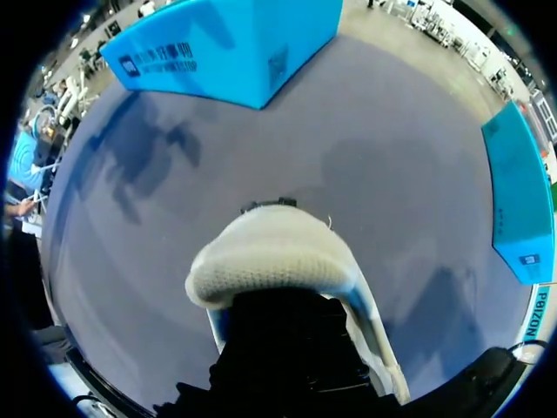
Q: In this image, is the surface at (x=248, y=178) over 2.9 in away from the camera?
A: Yes
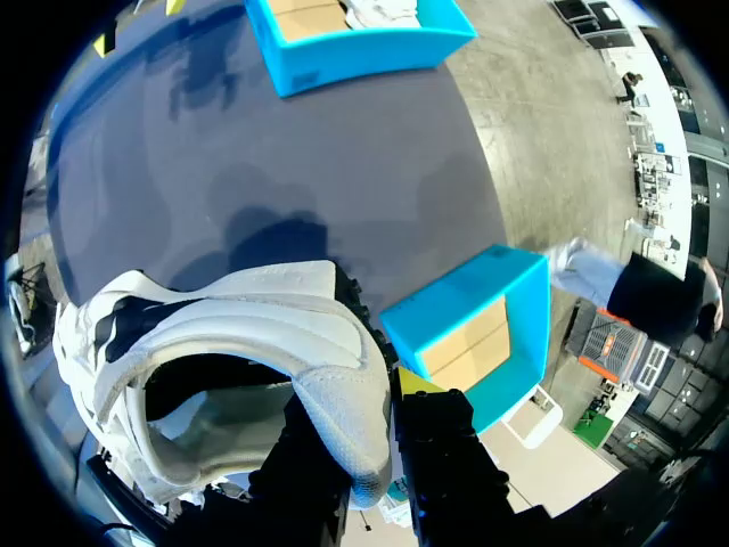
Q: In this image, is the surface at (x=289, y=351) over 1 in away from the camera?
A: Yes
